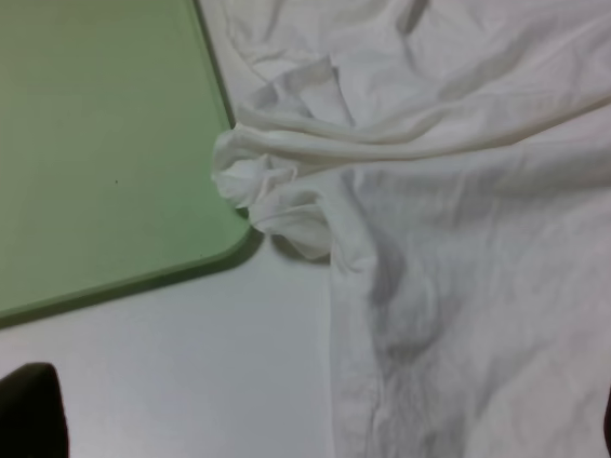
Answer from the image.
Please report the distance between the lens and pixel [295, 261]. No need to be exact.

Its depth is about 0.41m.

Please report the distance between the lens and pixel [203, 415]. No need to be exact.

Its depth is about 0.36m.

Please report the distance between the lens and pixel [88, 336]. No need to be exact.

Its depth is about 0.39m.

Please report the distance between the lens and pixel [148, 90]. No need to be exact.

Its depth is about 0.50m.

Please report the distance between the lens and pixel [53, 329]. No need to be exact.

Its depth is about 0.40m.

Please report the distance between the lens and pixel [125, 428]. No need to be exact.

Its depth is about 0.36m.

